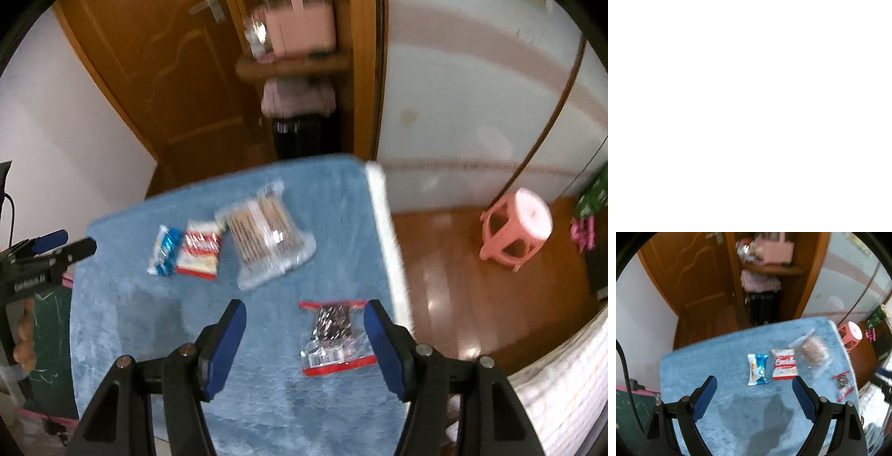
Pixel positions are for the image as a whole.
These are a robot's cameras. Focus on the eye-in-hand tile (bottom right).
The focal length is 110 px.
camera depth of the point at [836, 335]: 30.4 cm
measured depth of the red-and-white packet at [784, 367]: 26.2 cm
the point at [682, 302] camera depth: 99.6 cm
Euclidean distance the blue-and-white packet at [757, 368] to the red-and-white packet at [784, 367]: 6.9 cm
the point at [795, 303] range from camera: 63.6 cm
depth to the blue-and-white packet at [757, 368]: 25.7 cm
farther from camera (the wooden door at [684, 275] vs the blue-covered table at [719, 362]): The wooden door
